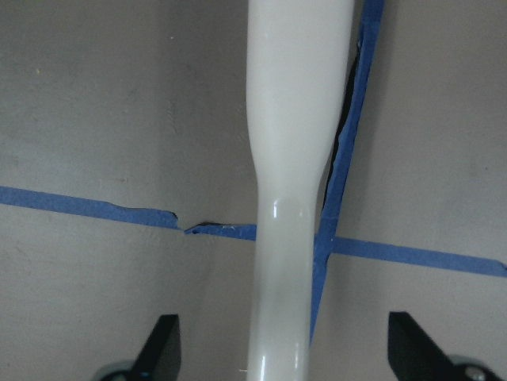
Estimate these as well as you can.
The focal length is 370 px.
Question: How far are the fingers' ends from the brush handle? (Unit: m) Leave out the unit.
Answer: 0.117

